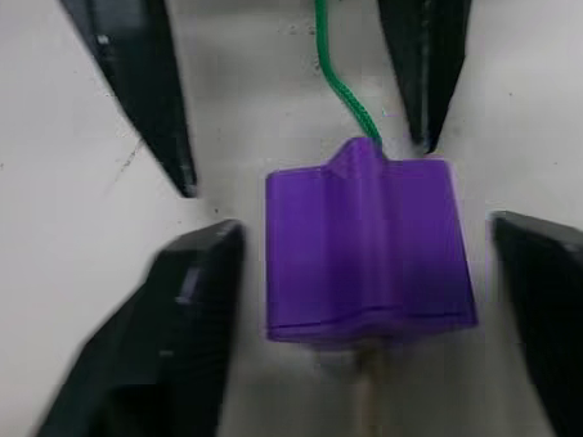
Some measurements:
> is the spot at pixel (201, 63) behind the spot at pixel (528, 305) depth-wise
yes
> Looking at this photo, is the spot at pixel (380, 255) farther from the camera than the spot at pixel (557, 207)?
no
> Report the point-to-point distance between the spot at pixel (380, 255) and the spot at pixel (528, 305). (Unit: mm)
36 mm
> I want to know how far the spot at pixel (398, 4) is from the spot at pixel (524, 255). (Unit: mm)
55 mm
> Taking 200 mm as the threshold, is the spot at pixel (434, 237) beyond it from the camera?
no
> The spot at pixel (557, 207) is how far from the spot at pixel (201, 63) (mm)?
88 mm
